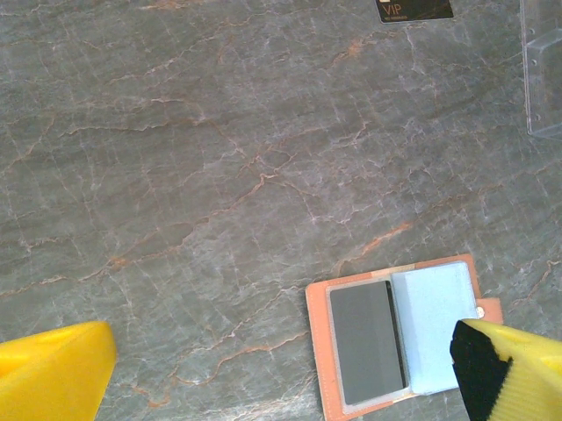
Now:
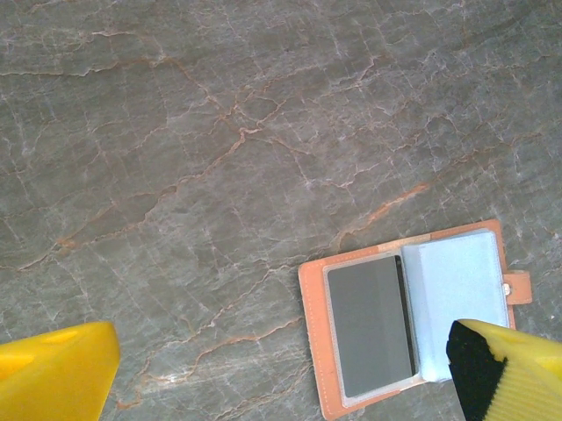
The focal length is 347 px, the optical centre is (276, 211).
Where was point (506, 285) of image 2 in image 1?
[479, 308]
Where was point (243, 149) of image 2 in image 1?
[262, 190]
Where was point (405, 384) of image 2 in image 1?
[397, 396]
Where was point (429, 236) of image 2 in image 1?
[414, 266]
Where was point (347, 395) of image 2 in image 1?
[346, 402]
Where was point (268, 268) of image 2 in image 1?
[280, 288]
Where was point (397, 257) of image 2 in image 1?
[387, 282]
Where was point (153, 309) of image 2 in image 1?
[184, 319]
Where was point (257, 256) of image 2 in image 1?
[271, 277]
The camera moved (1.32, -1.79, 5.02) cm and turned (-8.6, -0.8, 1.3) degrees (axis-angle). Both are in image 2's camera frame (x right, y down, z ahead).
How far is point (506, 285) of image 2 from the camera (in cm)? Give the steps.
Match in image 1: (479, 308)
Lens distortion: small
Corrected for the turn = (479, 308) rotated by (8.6, 0.8, -1.3) degrees = (481, 250)
Parallax in y = 250 - 285 = -35 px
Pixels from centre = 250 - 211 = 39 px
Depth = (focal length · move down - pixels from centre · move ahead) / parallax = (347 · (-1.79) - 39 · 5.02) / (-35) = (-621.13 - 195.78) / (-35) = -816.91 / (-35) = 23.3 cm
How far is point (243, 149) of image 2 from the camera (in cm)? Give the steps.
Match in image 1: (262, 190)
Lens distortion: small
Corrected for the turn = (262, 190) rotated by (8.6, 0.8, -1.3) degrees = (266, 137)
Parallax in x = 266 - 243 = 23 px
Pixels from centre = 266 - 276 = -10 px
Depth = (focal length · move right - pixels from centre · move ahead) / parallax = (347 · 1.32 - (-10) · 5.02) / 23 = (458.04 - (-50.2)) / 23 = 508.24 / 23 = 22.1 cm
